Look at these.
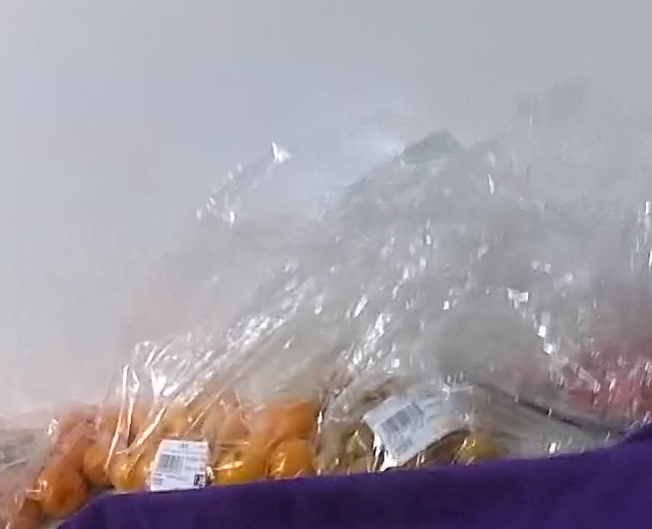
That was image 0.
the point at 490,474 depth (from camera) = 25.9 cm.
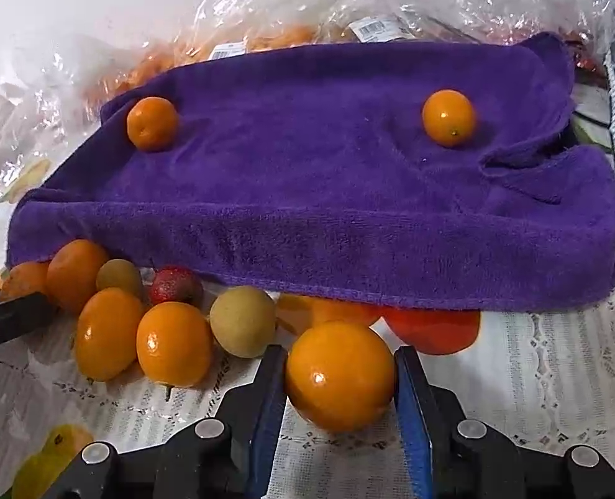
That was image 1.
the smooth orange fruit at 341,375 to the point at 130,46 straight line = 48.3 cm.
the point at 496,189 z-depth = 16.6 cm.
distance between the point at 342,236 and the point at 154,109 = 20.4 cm.
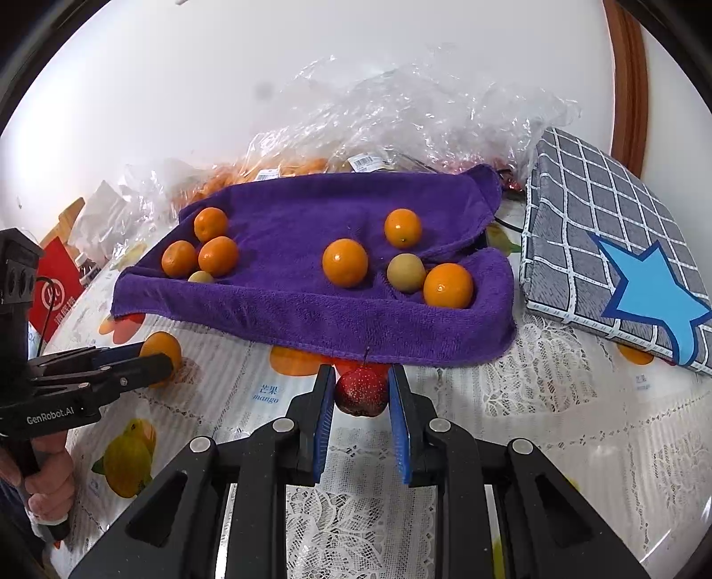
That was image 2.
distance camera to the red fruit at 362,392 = 10.8 cm.
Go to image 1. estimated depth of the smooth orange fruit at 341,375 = 10.1 cm.
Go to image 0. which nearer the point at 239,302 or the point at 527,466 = The point at 527,466.
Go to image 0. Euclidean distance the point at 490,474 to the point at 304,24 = 31.8 cm.
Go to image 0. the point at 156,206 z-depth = 46.1 cm.
